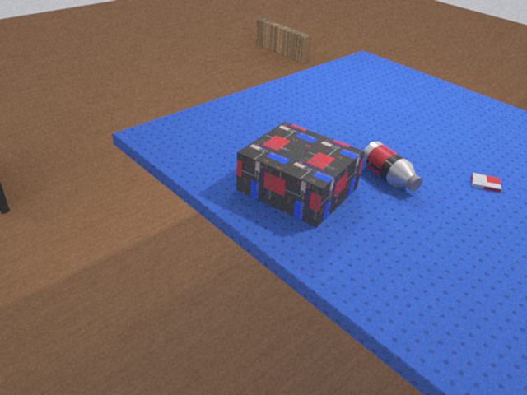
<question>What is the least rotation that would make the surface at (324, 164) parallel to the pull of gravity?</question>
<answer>approximately 90 degrees</answer>
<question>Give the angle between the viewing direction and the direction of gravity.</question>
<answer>approximately 53 degrees</answer>
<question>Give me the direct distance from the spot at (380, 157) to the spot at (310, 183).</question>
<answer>approximately 0.218 meters</answer>
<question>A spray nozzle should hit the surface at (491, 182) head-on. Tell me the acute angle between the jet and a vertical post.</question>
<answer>approximately 1 degree</answer>
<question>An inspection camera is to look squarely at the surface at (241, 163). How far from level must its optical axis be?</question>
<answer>approximately 0 degrees</answer>
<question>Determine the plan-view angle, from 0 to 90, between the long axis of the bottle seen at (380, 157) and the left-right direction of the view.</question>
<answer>approximately 58 degrees</answer>
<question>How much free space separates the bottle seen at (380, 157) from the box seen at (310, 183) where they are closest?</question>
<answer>approximately 0.050 meters</answer>
